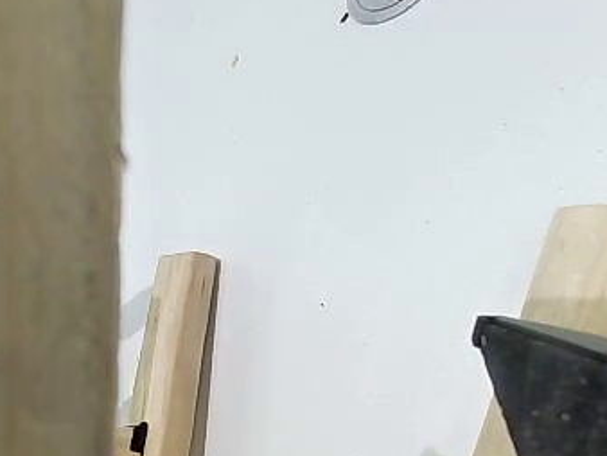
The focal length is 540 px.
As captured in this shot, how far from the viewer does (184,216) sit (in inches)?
13.33

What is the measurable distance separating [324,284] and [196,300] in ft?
0.262

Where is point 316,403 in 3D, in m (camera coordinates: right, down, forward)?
(0.006, 0.074, 0.227)

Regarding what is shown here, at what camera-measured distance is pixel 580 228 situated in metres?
0.159

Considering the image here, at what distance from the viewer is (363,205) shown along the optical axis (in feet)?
0.797

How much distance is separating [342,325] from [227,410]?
0.079 m

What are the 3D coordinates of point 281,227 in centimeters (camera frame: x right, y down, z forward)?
(-1.1, 0.0, 27.5)

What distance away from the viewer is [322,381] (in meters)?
0.229

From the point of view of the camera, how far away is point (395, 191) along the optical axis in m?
0.233

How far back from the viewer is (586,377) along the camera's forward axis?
0.240 ft

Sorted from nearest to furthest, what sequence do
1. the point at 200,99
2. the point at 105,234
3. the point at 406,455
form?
the point at 105,234
the point at 406,455
the point at 200,99

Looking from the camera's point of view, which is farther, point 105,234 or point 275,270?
point 275,270

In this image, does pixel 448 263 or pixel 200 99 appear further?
pixel 200 99

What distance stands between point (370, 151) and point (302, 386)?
0.107 meters

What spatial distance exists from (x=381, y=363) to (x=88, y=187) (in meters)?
0.181

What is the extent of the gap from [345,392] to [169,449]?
0.103 meters

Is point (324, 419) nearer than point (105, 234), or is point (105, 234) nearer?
point (105, 234)

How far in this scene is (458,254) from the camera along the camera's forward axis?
20.5 cm

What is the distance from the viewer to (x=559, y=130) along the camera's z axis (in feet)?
0.650

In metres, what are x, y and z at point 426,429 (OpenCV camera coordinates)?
(0.043, 0.071, 0.192)

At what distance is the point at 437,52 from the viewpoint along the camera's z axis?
0.798 feet

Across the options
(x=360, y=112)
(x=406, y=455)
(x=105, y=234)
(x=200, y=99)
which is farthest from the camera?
(x=200, y=99)

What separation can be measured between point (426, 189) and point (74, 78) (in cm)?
19.0
